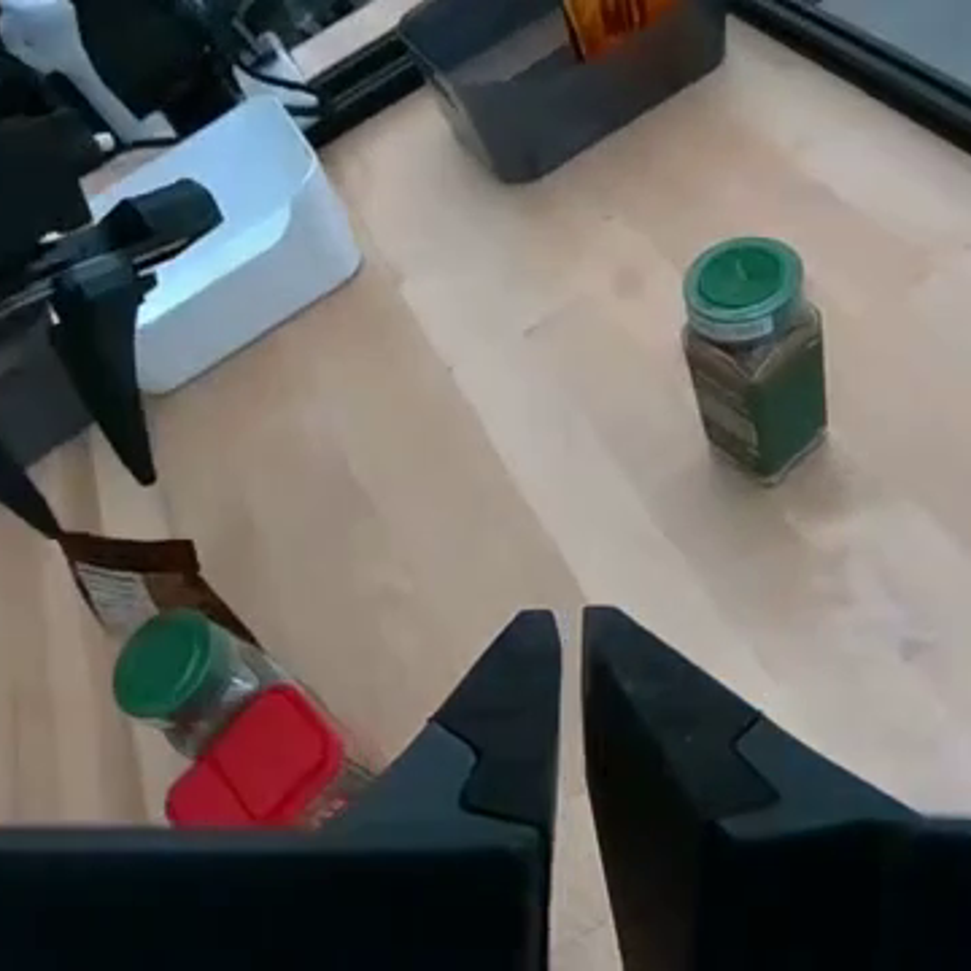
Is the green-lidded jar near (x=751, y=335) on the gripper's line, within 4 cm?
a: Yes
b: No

b

